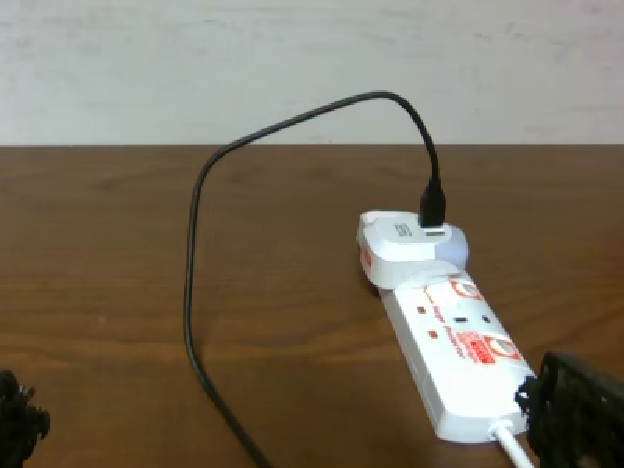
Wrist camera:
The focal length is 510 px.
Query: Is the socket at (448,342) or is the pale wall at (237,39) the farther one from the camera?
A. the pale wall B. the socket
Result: A
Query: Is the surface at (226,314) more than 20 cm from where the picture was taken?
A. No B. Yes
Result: B
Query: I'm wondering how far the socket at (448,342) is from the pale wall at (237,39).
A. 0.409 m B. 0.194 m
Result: A
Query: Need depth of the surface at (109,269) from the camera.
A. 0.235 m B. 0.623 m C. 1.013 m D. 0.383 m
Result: D
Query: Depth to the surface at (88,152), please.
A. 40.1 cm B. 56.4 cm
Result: B
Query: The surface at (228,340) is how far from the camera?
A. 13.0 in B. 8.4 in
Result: A
